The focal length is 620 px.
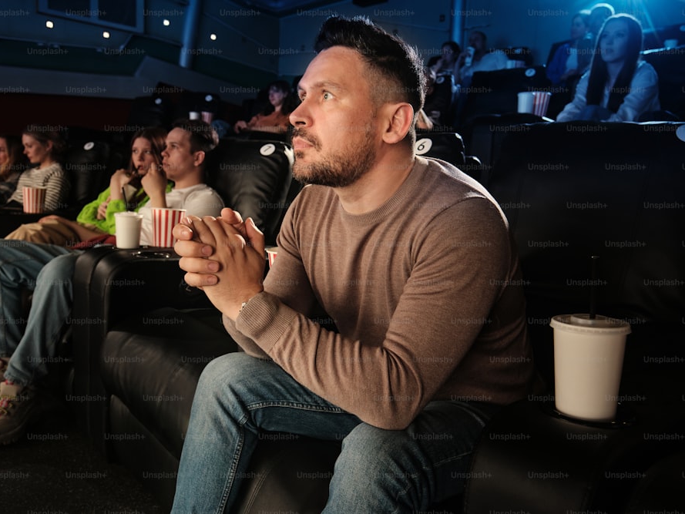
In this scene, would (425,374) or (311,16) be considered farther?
(311,16)

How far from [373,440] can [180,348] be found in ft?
2.40

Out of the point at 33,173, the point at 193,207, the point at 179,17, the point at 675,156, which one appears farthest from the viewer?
the point at 179,17

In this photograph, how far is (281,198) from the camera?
89.9 inches

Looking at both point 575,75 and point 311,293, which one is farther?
point 575,75

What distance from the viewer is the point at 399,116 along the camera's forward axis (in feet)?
3.69

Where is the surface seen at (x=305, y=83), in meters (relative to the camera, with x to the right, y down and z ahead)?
(-0.07, -0.32, 1.13)

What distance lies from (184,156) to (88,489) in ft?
4.02

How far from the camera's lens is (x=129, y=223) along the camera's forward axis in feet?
6.02

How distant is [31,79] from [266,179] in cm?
515

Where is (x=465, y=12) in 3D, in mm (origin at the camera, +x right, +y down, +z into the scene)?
(1361, -2711, 6831)

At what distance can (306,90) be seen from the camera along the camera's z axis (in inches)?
44.7

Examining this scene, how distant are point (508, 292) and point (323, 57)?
0.54 metres

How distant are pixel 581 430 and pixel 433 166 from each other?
1.74ft

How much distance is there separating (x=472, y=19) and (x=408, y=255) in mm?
6478

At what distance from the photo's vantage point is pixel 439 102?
4123 mm

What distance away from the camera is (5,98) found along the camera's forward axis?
6153mm

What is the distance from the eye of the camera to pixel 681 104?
144 inches

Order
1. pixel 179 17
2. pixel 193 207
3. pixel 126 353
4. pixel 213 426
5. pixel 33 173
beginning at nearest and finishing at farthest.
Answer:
pixel 213 426 < pixel 126 353 < pixel 193 207 < pixel 33 173 < pixel 179 17

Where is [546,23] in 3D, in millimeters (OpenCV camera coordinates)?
(2073, -2370, 6229)

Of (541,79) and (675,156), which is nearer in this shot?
(675,156)

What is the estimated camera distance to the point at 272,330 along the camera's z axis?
3.10 ft

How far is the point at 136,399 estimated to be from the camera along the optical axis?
146cm
